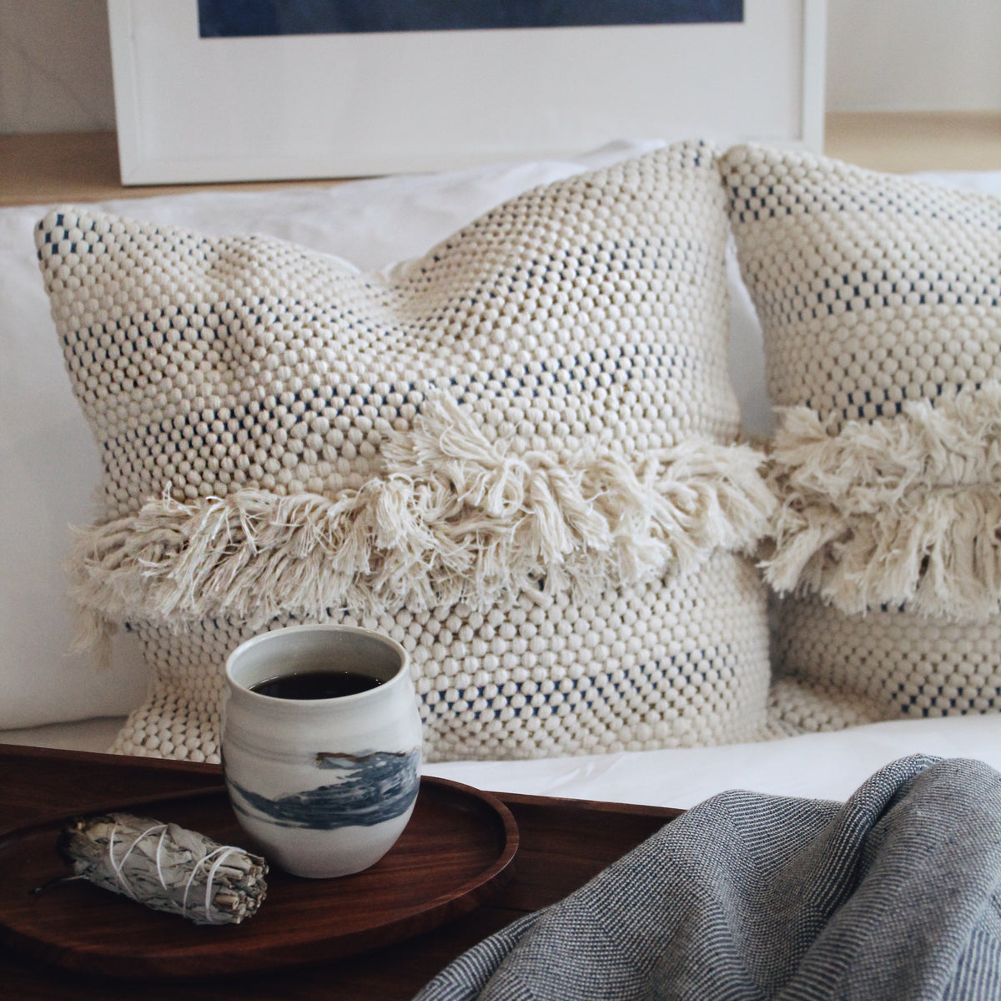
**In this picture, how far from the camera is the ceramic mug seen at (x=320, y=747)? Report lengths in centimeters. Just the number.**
68.6

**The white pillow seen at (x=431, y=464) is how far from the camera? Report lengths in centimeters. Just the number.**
91.3

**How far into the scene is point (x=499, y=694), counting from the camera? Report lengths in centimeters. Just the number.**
95.0

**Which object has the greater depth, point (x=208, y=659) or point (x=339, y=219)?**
point (x=339, y=219)

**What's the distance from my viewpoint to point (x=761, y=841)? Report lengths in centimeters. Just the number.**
74.7

